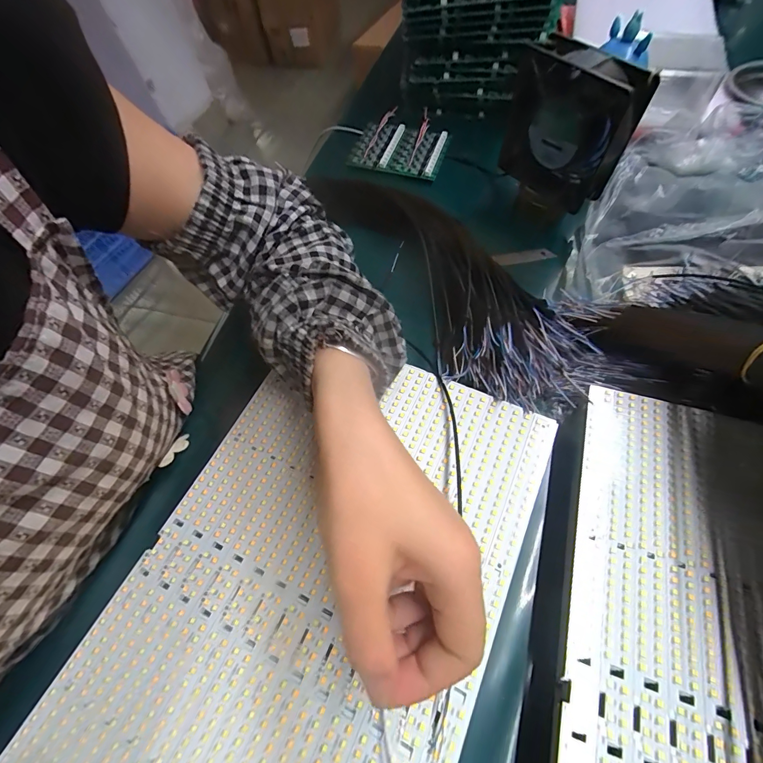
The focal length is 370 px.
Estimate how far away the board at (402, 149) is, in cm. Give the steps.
Edges: (355, 141), (442, 159)
Physical span ≈ 12.2 cm
Span in pixels = √((442 - 355)² + (159 - 141)²) = 89 px
Depth = focal length × physical span / span in pixels = 370 × 12.2 / 89 = 50.7 cm
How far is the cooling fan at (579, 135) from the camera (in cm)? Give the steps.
Edges: (600, 49), (530, 189)
Physical span ≈ 16.2 cm
Span in pixels = √((600 - 530)² + (189 - 49)²) = 157 px
Depth = focal length × physical span / span in pixels = 370 × 16.2 / 157 = 38.2 cm
